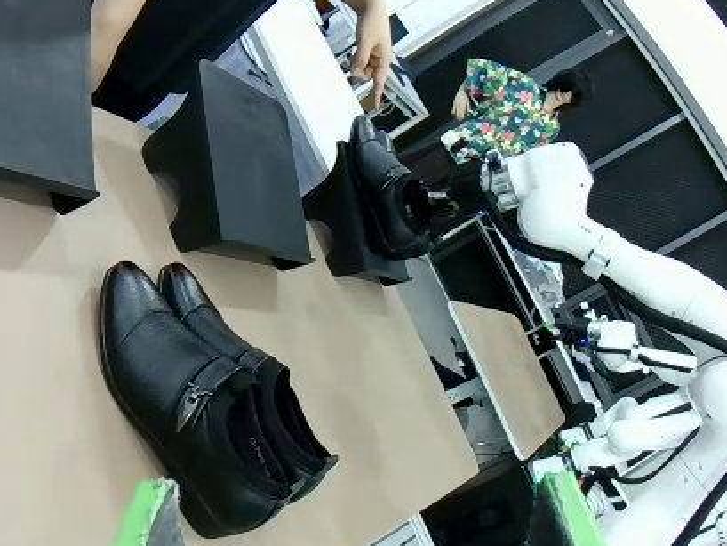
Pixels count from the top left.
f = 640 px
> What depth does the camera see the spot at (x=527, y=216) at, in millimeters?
Roughly 978 mm.
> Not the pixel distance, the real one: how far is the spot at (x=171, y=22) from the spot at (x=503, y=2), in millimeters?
I get 5161 mm.
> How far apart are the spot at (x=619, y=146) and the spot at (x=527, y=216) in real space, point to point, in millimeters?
About 4396 mm apart.
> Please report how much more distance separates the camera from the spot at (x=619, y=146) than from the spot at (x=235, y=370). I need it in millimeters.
4329 mm behind.
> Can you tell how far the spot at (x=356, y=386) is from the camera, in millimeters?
I'd estimate 961 mm.
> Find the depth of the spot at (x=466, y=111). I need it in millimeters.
Roughly 3438 mm from the viewpoint.
